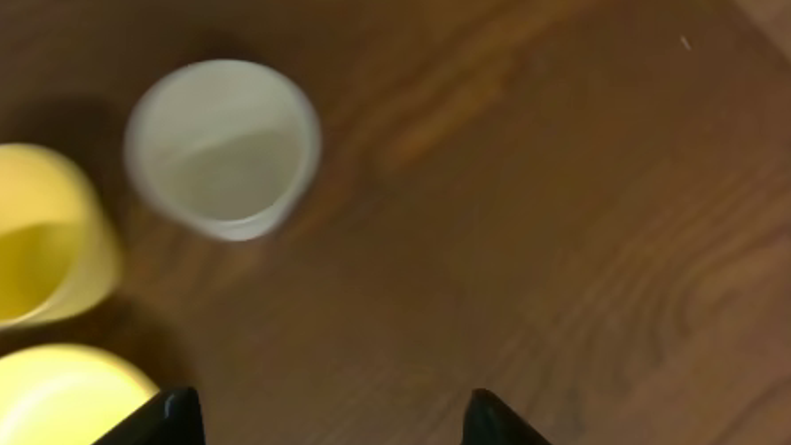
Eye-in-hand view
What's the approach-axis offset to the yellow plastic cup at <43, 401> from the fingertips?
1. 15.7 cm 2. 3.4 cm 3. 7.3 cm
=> 1
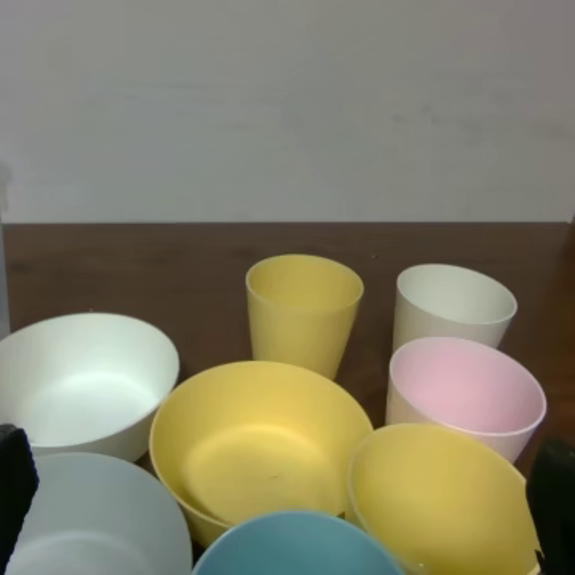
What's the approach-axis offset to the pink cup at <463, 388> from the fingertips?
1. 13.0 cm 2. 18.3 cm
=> 2
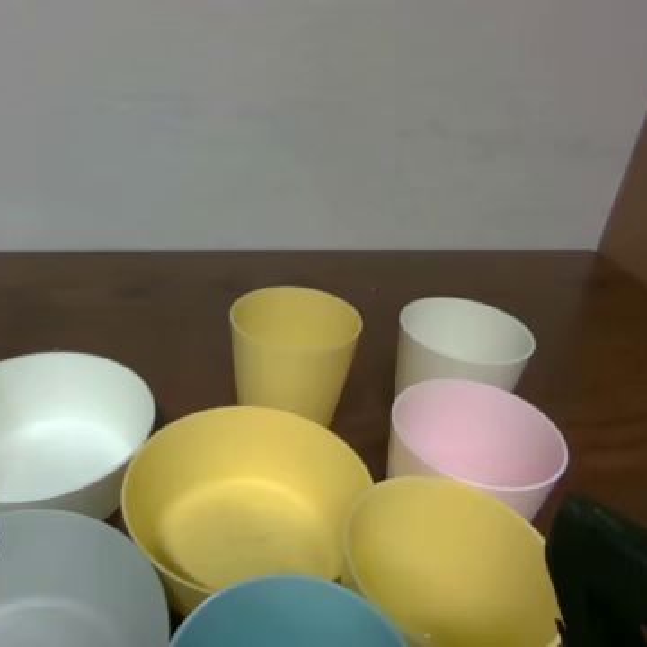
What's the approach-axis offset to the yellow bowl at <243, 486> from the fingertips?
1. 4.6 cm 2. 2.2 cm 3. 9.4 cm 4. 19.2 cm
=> 4
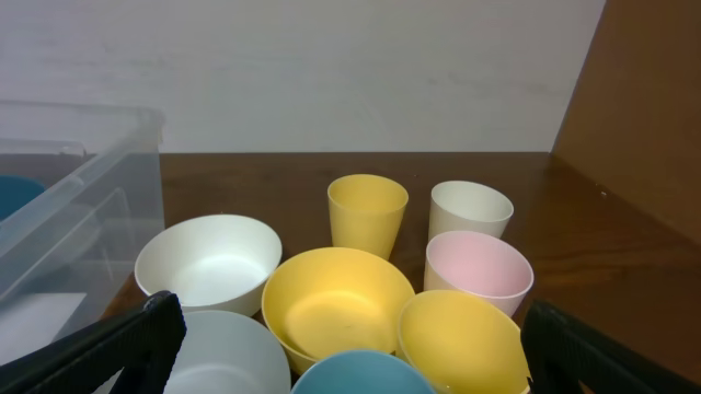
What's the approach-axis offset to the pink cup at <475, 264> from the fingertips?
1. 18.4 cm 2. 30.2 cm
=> 1
